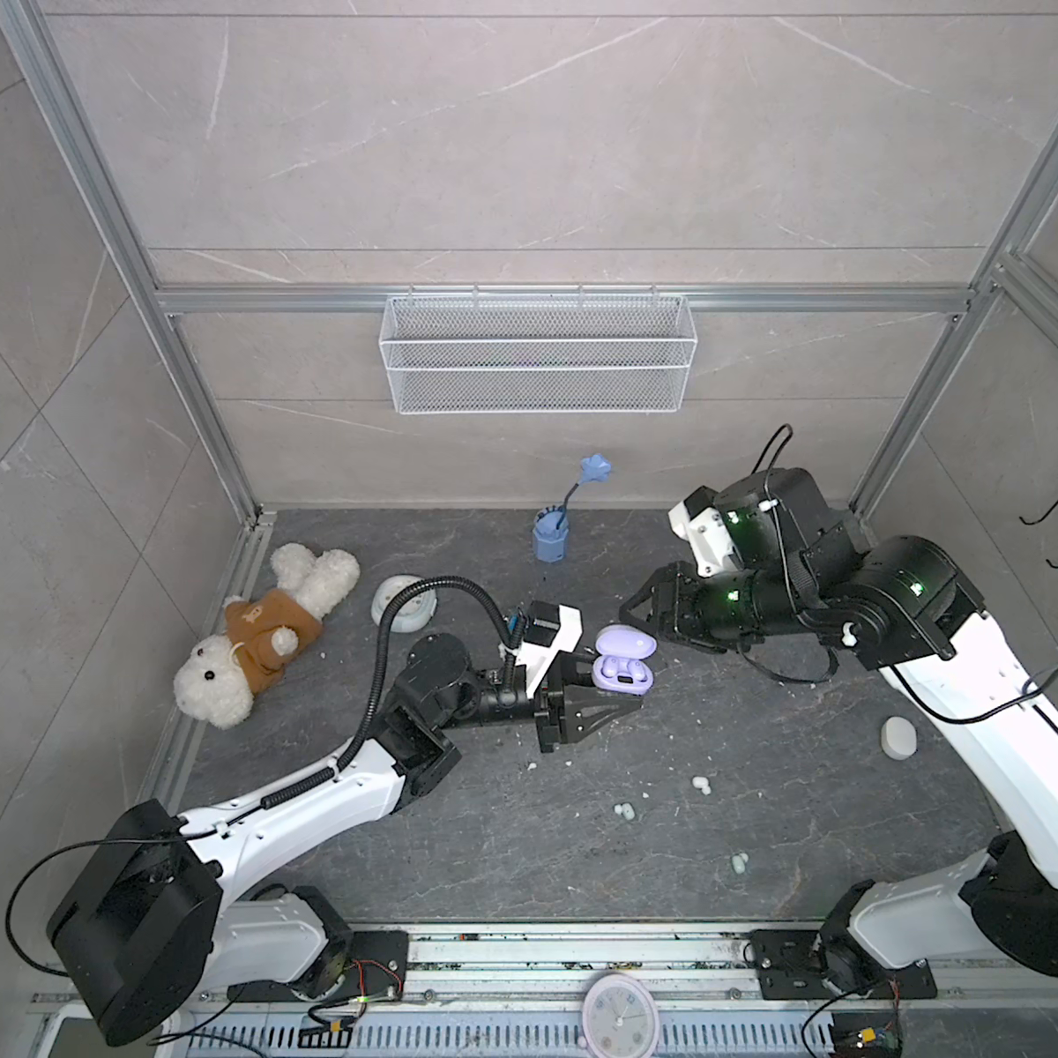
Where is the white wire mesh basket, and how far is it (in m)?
(518, 362), 0.898 m
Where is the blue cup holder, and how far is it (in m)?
(552, 524), 1.088 m
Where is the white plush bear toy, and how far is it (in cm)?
(312, 584), 98.6 cm
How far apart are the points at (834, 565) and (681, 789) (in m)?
0.53
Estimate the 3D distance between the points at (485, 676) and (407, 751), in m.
0.10
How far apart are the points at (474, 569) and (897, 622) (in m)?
0.80
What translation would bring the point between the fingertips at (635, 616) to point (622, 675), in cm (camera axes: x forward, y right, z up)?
-2.4, -1.6, -5.5
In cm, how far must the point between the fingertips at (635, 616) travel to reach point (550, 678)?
10.7
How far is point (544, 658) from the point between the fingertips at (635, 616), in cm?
11.5
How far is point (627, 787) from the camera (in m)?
0.89
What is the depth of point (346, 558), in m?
0.98
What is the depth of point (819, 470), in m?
1.22
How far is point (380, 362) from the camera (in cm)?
88.3
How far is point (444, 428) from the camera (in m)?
1.13
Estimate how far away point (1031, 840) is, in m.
0.42
